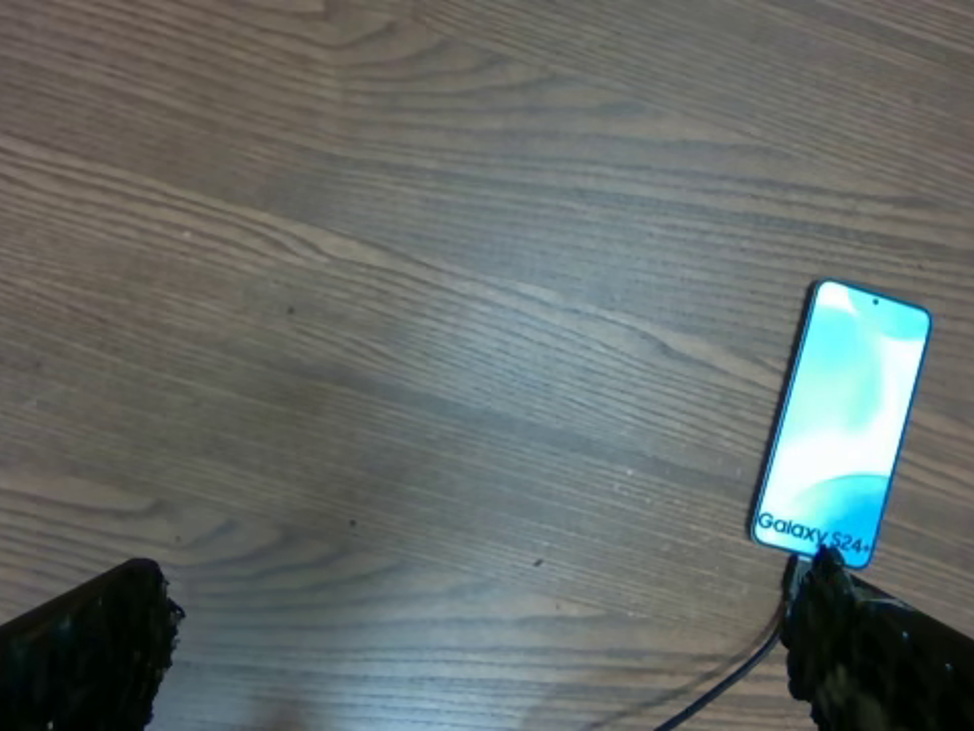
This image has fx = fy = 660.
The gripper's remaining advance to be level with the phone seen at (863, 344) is 11 inches.
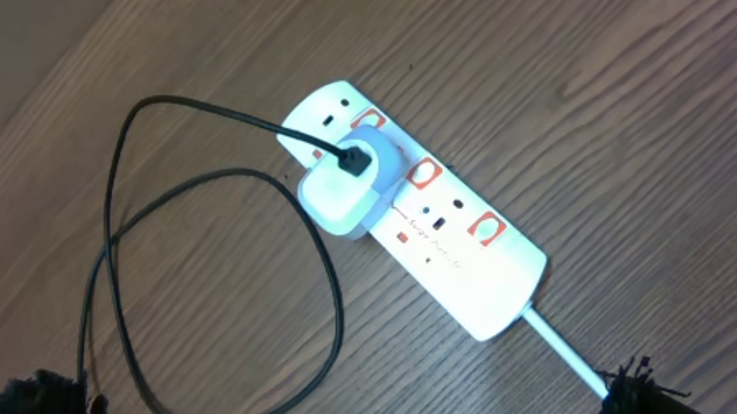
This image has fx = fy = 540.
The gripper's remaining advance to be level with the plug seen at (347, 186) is 9 inches.
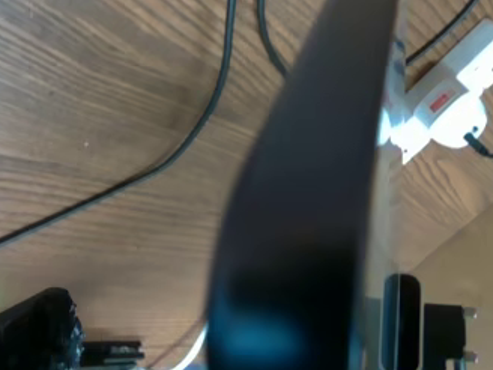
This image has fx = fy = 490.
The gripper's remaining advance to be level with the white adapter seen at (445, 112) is 12 inches.
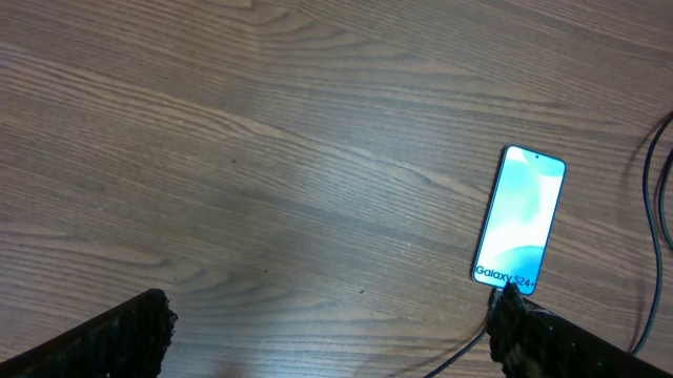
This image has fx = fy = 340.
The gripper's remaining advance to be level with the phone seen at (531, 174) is 11 inches.
